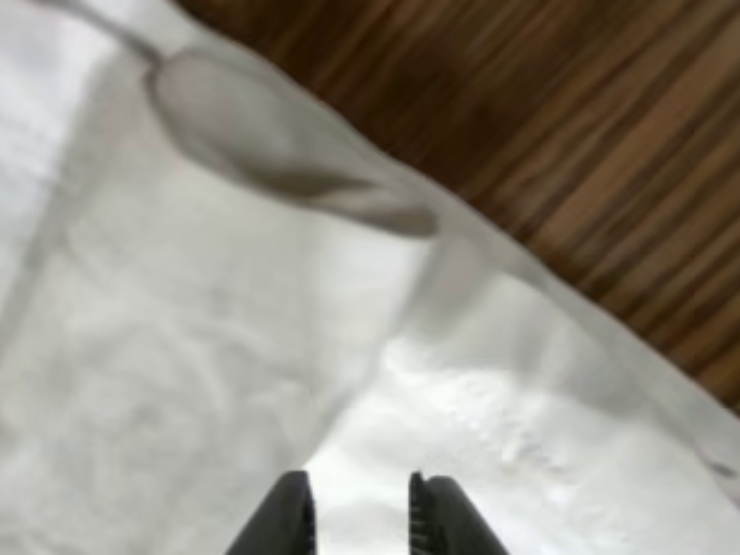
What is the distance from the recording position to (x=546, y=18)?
0.311 feet

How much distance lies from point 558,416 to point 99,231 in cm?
7.4

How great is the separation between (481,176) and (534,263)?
0.01 meters

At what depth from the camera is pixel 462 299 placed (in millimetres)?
112

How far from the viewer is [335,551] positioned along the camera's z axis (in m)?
0.14

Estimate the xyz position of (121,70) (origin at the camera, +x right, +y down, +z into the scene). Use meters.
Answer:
(-0.034, -0.028, 0.105)

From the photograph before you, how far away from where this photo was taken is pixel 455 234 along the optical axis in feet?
0.36

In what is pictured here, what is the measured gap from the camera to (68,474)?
139 mm

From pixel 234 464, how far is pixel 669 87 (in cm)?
8.8

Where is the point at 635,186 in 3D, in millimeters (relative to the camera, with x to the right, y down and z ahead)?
(36, -12, 103)

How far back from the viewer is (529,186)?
0.10 m

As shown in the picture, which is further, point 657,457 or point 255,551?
point 657,457

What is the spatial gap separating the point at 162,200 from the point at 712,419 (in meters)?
0.09

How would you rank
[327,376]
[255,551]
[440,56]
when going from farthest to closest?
[327,376] > [440,56] > [255,551]

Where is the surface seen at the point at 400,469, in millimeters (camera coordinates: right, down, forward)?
(5, 31, 129)

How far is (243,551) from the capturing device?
0.239ft

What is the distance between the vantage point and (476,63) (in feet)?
0.32

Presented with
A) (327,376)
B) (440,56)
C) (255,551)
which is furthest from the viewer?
(327,376)

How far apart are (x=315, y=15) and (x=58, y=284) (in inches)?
2.34

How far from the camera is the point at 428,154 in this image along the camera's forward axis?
0.345ft

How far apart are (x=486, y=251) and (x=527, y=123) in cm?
1.9

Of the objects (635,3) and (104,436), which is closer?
(635,3)

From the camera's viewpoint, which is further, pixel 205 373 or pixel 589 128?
pixel 205 373
